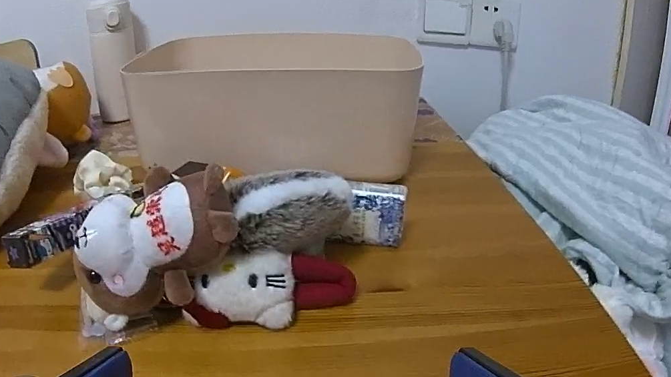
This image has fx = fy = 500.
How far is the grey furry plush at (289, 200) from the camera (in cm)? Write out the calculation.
Real size ≈ 5.3 cm
Opposite edges: (288, 170), (293, 253)
Apparent size = sqrt((293 - 288)^2 + (253 - 170)^2) = 83 px
Depth = focal length * real size / apparent size = 500 * 5.3 / 83 = 31.9 cm
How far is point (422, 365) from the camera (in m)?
0.29
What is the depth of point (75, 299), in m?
0.36
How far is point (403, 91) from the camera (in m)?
0.43
